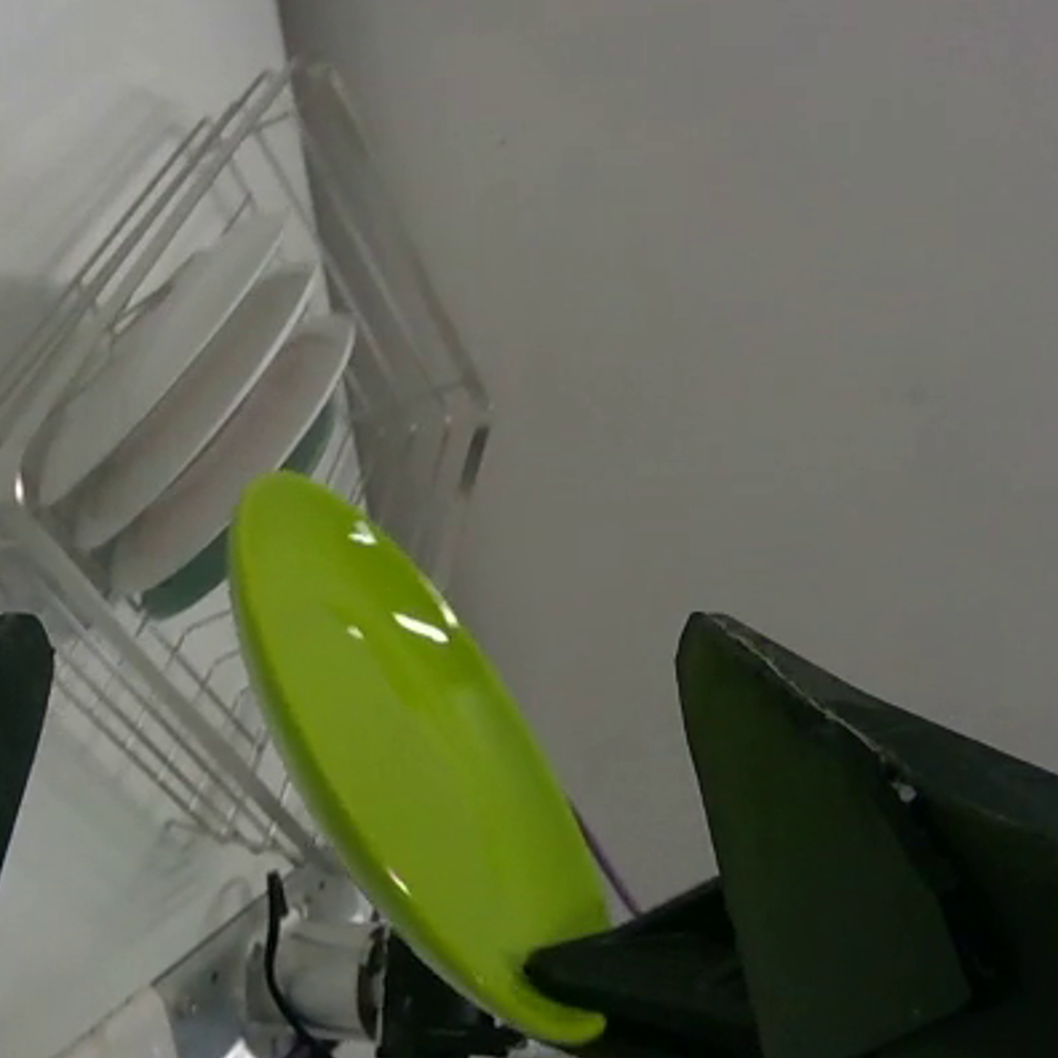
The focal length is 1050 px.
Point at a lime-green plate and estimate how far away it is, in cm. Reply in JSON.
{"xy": [410, 752], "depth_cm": 26.1}
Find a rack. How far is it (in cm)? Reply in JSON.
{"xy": [161, 690], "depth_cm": 48.1}
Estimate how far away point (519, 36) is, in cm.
79.9
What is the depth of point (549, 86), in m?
0.80
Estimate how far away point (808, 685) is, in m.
0.11
